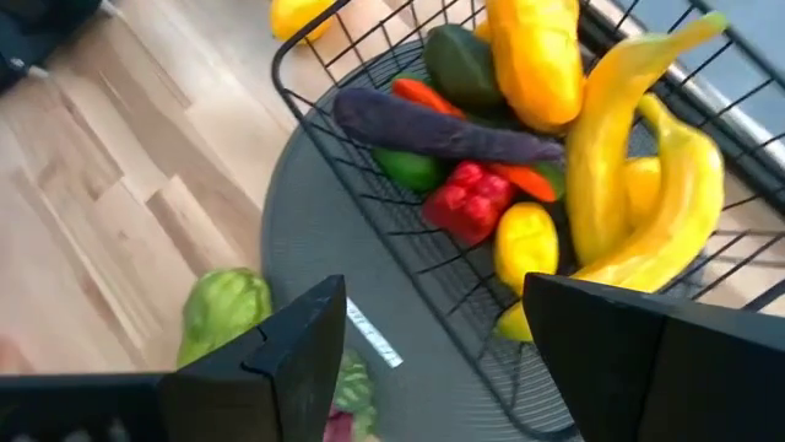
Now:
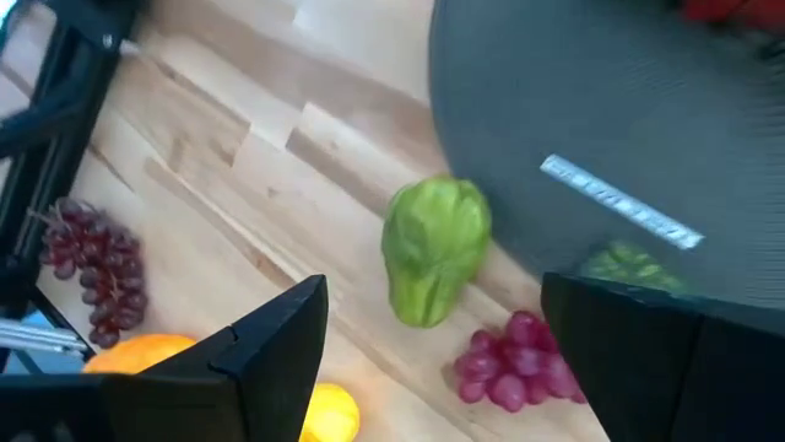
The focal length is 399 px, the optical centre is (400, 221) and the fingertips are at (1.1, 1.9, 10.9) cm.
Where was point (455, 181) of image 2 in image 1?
[248, 277]
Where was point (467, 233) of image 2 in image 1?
[240, 318]
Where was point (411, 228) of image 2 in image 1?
[200, 304]
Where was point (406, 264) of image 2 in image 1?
[191, 329]
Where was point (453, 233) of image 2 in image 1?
[229, 315]
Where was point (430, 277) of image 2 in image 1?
[205, 343]
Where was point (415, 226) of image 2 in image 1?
[203, 303]
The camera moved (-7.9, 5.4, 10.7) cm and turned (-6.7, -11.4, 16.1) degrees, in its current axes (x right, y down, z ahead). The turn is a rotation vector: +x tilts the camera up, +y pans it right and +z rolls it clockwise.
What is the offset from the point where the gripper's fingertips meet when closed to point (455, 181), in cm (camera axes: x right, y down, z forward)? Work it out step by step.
In image 1: (248, 277)
Lens distortion: small
With the camera's turn undone = (248, 277) rotated by (6.7, 11.4, -16.1) degrees = (348, 256)
Shift in x = 348 - 455 = -107 px
Pixels from centre = 348 - 400 = -52 px
Depth = (focal length * move right - pixels from centre * move ahead) / shift = (399 * (-7.9) - (-52) * 10.7) / (-107) = (-3152.1 - (-556.4)) / (-107) = -2595.7 / (-107) = 24.3 cm
Right of the camera = (x - centre x) * depth / focal length = (455 - 400) * 24.3 / 399 = 3.3 cm
Down from the camera = (y - centre y) * depth / focal length = (181 - 221) * 24.3 / 399 = -2.4 cm
Offset = (right, down, depth) - fingertips = (3.3, -2.4, 24.3) - (1.1, 1.9, 10.9) = (2.2, -4.3, 13.4) cm
Between the fingers? no
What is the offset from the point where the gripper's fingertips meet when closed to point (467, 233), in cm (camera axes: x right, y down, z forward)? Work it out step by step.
In image 1: (240, 318)
Lens distortion: small
With the camera's turn undone = (240, 318) rotated by (6.7, 11.4, -16.1) degrees = (352, 293)
Shift in x = 352 - 467 = -115 px
Pixels from centre = 352 - 400 = -48 px
Depth = (focal length * move right - pixels from centre * move ahead) / shift = (399 * (-7.9) - (-48) * 10.7) / (-115) = (-3152.1 - (-513.6)) / (-115) = -2638.5 / (-115) = 22.9 cm
Right of the camera = (x - centre x) * depth / focal length = (467 - 400) * 22.9 / 399 = 3.8 cm
Down from the camera = (y - centre y) * depth / focal length = (233 - 221) * 22.9 / 399 = 0.7 cm
Offset = (right, down, depth) - fingertips = (3.8, 0.7, 22.9) - (1.1, 1.9, 10.9) = (2.7, -1.2, 12.0) cm
Between the fingers? no
